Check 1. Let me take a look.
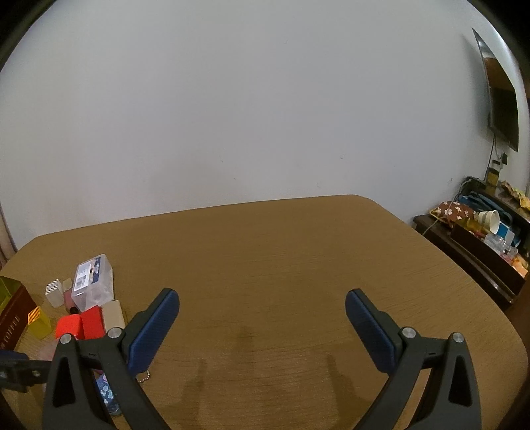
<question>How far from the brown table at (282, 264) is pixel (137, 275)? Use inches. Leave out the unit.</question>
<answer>8.2</answer>
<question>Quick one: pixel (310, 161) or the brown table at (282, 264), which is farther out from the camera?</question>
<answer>pixel (310, 161)</answer>
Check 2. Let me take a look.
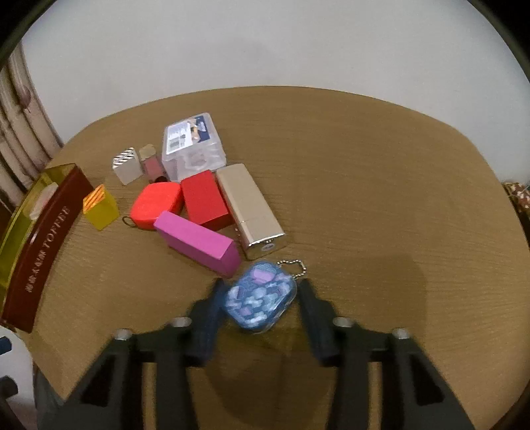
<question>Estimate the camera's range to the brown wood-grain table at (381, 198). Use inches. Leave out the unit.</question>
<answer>6.8</answer>
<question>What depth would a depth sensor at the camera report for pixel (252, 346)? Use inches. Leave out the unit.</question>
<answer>4.3</answer>
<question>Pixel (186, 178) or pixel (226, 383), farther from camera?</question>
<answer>pixel (186, 178)</answer>
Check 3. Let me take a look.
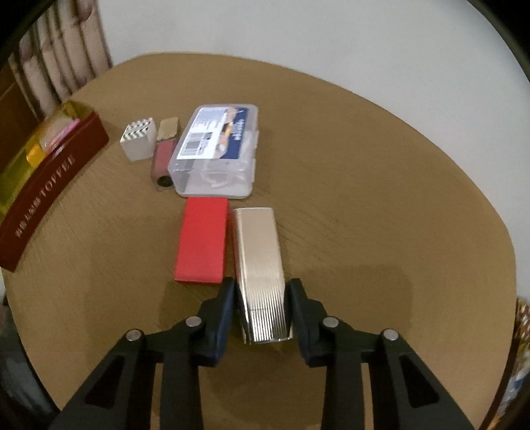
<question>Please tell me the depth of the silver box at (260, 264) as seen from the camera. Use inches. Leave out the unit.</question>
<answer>4.9</answer>
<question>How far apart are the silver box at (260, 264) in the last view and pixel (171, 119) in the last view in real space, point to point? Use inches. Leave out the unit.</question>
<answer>7.3</answer>
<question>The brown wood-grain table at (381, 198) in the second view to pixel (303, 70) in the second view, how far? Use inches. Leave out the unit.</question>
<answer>13.7</answer>
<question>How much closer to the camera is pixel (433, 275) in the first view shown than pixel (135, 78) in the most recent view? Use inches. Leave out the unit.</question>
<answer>3.1</answer>
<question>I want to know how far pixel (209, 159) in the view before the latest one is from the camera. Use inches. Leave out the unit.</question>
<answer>6.8</answer>
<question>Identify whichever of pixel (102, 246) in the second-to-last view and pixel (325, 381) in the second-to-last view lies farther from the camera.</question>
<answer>pixel (102, 246) in the second-to-last view</answer>
